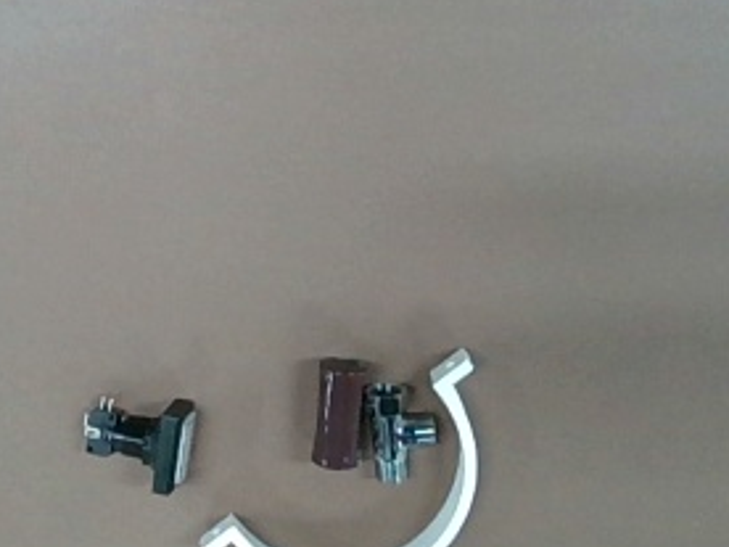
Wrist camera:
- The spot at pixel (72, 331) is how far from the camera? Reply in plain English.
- I'd estimate 60.8 centimeters.
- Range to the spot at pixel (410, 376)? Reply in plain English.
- About 63.1 centimeters from the camera.
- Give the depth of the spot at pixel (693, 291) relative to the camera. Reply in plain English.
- I'd say 63.5 centimeters.
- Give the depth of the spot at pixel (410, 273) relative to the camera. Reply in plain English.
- Its depth is about 61.8 centimeters.
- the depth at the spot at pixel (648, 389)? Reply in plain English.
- It's 64.4 centimeters away.
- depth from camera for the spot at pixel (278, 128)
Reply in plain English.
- The camera is 59.4 centimeters from the spot at pixel (278, 128).
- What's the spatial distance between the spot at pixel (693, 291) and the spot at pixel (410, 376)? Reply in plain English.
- approx 17.4 centimeters
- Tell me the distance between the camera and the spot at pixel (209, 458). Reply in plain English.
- Close to 63.1 centimeters.
